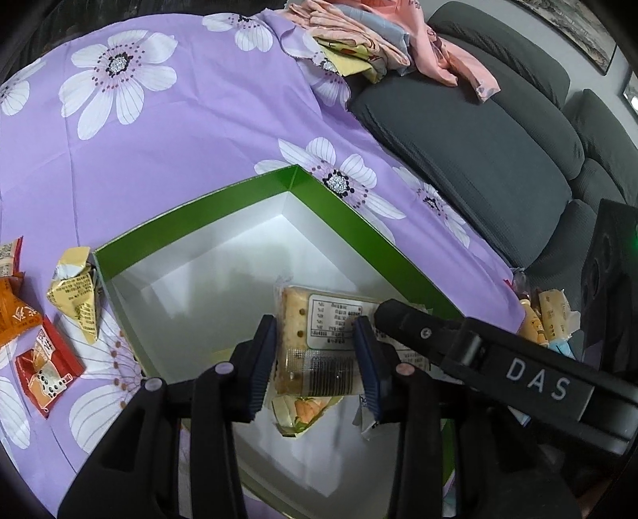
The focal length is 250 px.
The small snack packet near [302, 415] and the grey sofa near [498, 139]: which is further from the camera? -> The grey sofa.
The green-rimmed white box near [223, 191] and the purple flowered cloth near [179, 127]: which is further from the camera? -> The purple flowered cloth.
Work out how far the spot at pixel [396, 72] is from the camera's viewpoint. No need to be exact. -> ~52 centimeters.
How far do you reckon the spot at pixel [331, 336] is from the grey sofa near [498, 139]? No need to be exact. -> ~67 centimeters.
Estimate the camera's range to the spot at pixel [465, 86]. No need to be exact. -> ~45 centimeters.
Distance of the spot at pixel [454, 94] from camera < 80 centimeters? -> Yes.
